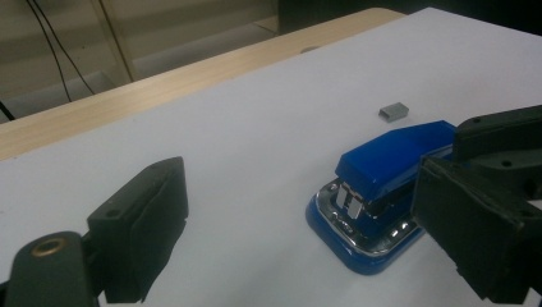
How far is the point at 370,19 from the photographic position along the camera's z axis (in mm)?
491

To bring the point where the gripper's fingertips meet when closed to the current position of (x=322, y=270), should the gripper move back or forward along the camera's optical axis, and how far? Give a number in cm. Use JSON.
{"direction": "forward", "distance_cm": 4.2}

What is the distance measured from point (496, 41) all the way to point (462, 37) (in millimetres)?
42

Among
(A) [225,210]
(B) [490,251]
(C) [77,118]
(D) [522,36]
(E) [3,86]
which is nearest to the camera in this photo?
(B) [490,251]

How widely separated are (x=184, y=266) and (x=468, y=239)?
13.9cm

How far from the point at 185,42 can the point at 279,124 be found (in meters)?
1.346

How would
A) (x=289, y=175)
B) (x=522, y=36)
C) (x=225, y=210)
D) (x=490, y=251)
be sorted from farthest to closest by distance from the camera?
(x=522, y=36), (x=289, y=175), (x=225, y=210), (x=490, y=251)

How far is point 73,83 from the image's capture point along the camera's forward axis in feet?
3.753

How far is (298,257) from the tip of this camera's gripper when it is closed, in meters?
0.071

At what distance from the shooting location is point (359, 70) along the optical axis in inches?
12.45

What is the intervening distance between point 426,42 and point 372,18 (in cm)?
16.0

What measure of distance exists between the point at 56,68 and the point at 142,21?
39.7 centimetres

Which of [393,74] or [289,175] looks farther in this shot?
[393,74]

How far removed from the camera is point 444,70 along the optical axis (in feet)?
1.032

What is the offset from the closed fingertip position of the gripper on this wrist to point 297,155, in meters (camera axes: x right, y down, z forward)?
(0.011, -0.006, 0.107)

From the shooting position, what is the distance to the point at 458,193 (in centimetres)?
7.2

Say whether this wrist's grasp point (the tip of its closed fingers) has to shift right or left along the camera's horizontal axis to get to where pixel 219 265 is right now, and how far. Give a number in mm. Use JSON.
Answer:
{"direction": "left", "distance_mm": 39}

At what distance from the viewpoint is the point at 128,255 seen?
0.062 meters

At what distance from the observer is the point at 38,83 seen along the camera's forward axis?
1.069 metres

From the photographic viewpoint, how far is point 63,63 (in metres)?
1.083

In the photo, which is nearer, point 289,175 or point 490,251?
point 490,251

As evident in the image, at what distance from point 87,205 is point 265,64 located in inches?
10.66

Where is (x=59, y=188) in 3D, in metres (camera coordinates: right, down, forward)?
(-0.152, 0.025, 0.197)

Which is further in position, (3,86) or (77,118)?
(3,86)

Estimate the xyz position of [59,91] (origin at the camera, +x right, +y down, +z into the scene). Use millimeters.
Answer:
(-865, -255, 1123)

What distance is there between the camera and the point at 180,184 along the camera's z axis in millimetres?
87

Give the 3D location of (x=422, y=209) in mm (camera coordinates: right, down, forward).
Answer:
(47, 17, 86)
